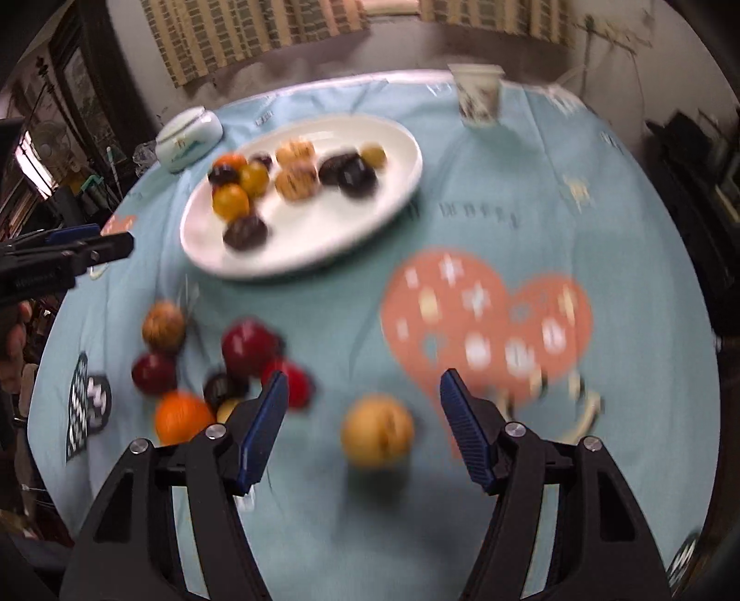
what is the distance from camera to the spot at <223, 268> minus the distance to the spot at <316, 468>
In cm, please. No need to be exact. ~5 cm.
what is the distance from camera to the spot at <417, 107> minus the distance to the spot at <484, 118>
In cm, please. No need to be exact. ~6 cm.
what is the distance from camera to the spot at <444, 328> minus the distance to the spot at <404, 433>
In cm, please. No need to be exact. ~5 cm.
What is the direct line distance between the spot at <404, 433> and the spot at <417, 107> in cm? No need to be exact. ~42 cm.
From where this photo was taken, how far away is the spot at <370, 322> in cm? No need to be exact. ~19 cm.
